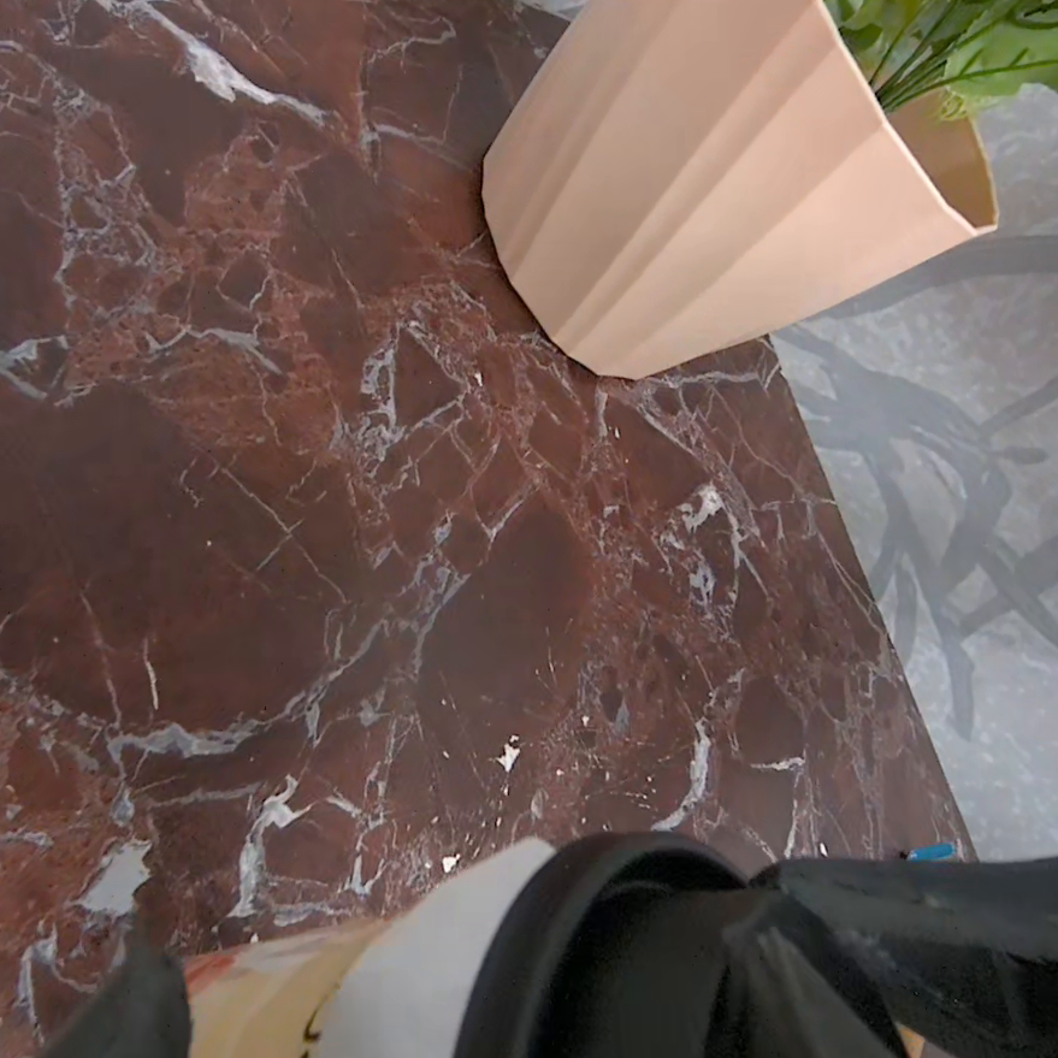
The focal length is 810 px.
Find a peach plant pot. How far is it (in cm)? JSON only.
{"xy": [711, 188], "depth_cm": 33.2}
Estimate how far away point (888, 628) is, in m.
0.659
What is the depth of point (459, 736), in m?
0.319
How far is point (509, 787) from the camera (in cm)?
32.9
